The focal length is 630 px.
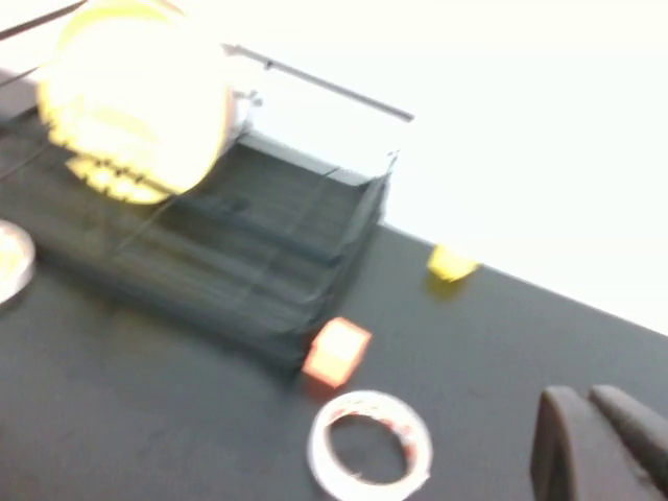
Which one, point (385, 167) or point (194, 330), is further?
point (385, 167)

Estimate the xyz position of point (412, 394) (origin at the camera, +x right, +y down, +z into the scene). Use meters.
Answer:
(0.075, 0.119, 0.584)

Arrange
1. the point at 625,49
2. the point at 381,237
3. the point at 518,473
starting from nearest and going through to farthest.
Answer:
the point at 518,473, the point at 625,49, the point at 381,237

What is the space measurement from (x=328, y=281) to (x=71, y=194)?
29.2cm

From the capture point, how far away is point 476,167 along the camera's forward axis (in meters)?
0.758

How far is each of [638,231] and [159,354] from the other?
1.798 ft

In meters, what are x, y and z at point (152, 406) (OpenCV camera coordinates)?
(-0.142, 0.113, 0.506)

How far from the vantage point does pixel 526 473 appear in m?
0.551

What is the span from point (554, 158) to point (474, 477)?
14.93 inches

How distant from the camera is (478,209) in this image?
784mm

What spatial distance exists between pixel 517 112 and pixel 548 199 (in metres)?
0.113

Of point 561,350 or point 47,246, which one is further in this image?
point 561,350

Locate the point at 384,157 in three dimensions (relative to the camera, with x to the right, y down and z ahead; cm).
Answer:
(6.6, -13.4, 78.8)

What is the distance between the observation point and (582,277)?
78.6 centimetres

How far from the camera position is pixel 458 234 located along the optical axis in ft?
2.655

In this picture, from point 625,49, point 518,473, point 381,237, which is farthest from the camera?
point 381,237

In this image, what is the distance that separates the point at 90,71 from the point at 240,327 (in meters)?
0.315

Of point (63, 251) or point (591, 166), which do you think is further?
point (591, 166)

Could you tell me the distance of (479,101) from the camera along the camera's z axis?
717 mm

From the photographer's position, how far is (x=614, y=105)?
676 millimetres

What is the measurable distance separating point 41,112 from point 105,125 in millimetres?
137

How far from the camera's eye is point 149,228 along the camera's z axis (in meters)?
0.641

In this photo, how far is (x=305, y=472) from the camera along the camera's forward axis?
0.497 m
